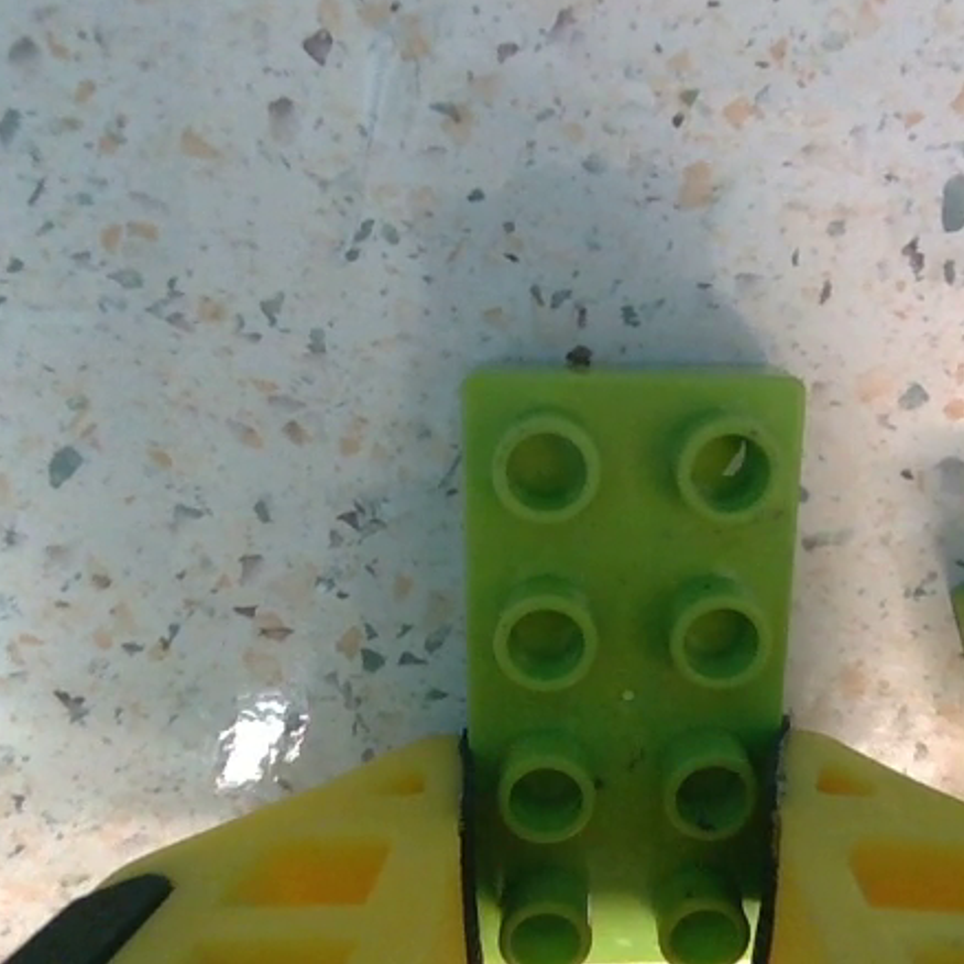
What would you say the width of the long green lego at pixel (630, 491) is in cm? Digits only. 3.0
